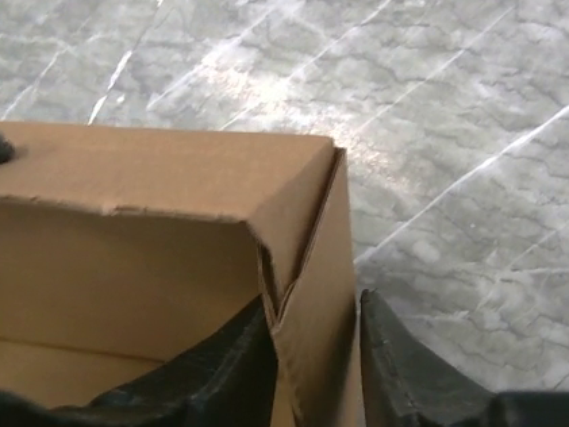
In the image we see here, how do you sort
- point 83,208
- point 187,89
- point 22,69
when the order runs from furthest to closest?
point 22,69 > point 187,89 > point 83,208

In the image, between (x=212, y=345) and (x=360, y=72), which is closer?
(x=212, y=345)

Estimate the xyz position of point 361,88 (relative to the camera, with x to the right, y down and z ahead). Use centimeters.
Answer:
(3.0, -4.8, 20.5)

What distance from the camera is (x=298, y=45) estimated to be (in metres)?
0.216

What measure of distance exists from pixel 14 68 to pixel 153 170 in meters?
0.188

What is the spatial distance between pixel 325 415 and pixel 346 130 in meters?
0.111

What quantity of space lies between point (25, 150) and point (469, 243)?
0.460 ft

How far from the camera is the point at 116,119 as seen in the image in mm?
238

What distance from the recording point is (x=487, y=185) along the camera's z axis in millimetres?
186

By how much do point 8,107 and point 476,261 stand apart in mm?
217

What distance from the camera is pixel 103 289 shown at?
18.0 centimetres

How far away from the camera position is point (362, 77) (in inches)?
8.09

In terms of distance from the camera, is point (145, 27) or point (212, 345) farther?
point (145, 27)

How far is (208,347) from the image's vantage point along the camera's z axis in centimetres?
10.1

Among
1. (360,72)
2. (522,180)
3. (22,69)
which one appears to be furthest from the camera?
(22,69)

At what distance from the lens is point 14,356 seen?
0.203m

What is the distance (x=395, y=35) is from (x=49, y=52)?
156mm

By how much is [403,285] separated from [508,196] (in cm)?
4.9

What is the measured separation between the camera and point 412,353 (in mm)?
94

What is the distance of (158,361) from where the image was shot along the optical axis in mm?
191

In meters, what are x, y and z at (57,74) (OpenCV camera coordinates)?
(-0.101, -0.062, 0.250)

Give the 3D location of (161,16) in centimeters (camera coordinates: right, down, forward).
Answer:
(-5.2, -8.4, 23.7)
